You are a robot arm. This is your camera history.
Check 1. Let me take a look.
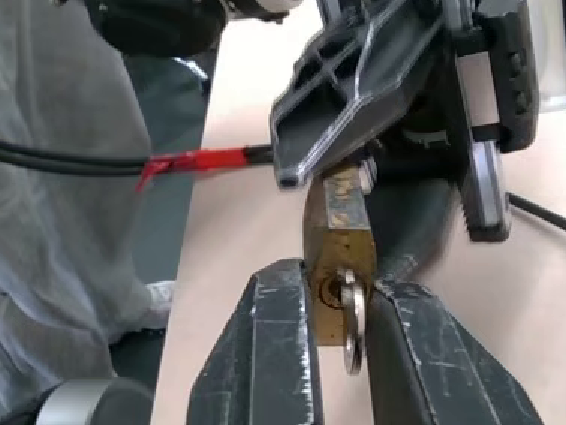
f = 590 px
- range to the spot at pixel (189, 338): 27.7 cm.
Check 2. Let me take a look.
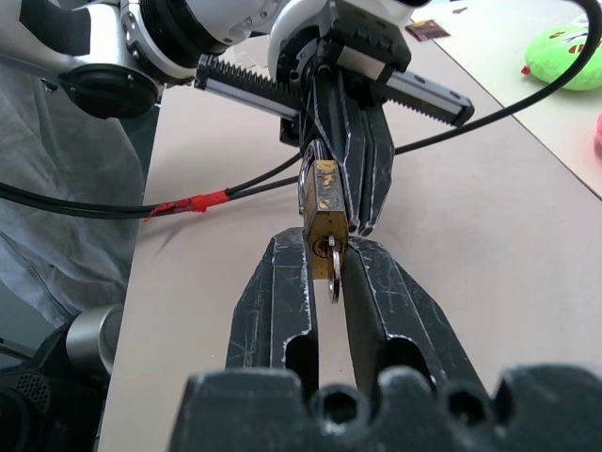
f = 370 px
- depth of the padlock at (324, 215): 9.2 cm.
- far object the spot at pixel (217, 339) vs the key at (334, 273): The spot at pixel (217, 339).
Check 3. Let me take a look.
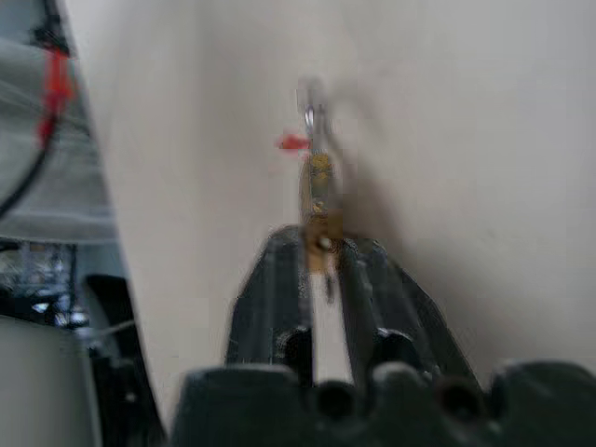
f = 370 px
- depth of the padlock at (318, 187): 10.5 cm.
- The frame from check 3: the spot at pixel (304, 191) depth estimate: 10.8 cm.
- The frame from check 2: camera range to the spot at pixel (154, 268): 30.2 cm.
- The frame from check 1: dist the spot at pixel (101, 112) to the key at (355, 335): 69.6 cm.
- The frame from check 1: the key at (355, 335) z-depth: 9.1 cm.
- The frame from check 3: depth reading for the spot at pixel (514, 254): 8.3 cm.
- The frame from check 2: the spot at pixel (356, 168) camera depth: 12.4 cm.
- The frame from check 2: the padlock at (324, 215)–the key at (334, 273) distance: 1.4 cm.
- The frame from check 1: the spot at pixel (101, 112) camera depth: 73.2 cm.
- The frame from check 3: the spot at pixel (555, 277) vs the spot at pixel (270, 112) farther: The spot at pixel (270, 112).
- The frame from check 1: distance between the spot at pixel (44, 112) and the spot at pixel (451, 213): 60.9 cm.
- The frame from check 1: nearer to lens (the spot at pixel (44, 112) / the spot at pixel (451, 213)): The spot at pixel (451, 213).
